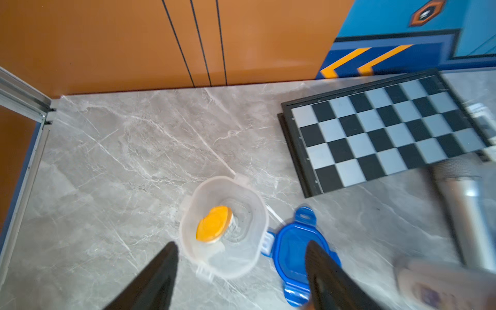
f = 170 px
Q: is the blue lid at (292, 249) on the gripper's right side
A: Yes.
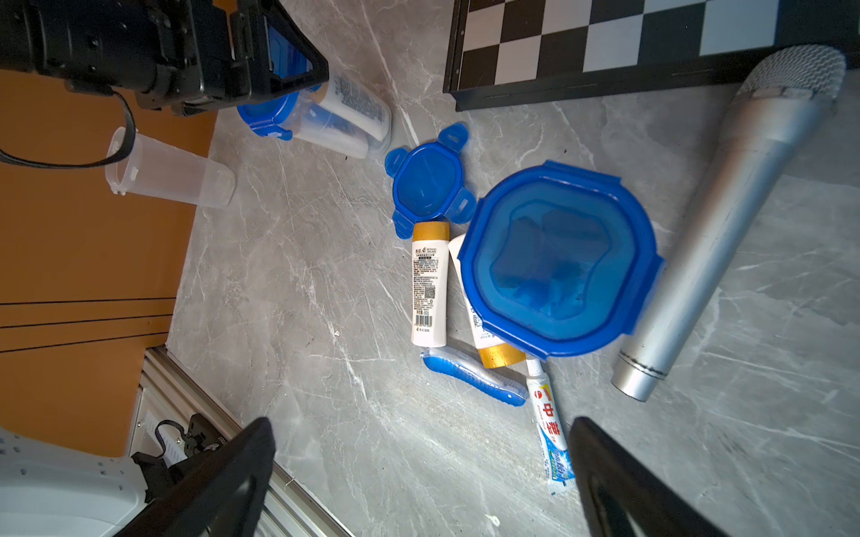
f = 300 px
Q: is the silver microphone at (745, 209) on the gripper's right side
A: Yes.
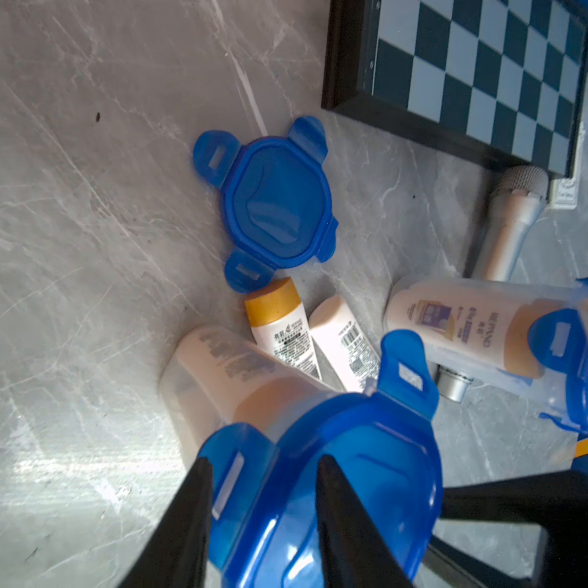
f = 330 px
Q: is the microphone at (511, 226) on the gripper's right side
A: Yes.
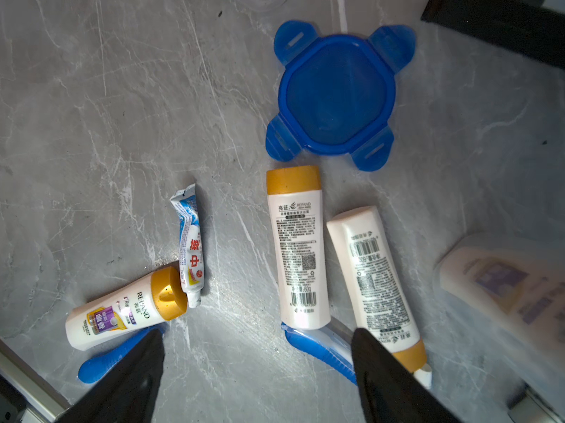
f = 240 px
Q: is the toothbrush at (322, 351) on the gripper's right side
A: Yes.
